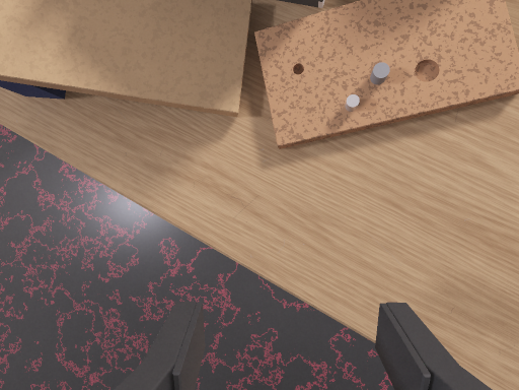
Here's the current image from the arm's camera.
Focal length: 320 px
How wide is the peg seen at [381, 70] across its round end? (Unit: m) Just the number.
0.009
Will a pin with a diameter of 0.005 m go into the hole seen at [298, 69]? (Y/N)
Y
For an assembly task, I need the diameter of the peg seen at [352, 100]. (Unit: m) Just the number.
0.007
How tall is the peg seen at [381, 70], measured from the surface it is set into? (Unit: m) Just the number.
0.010
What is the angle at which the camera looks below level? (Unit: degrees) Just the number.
79
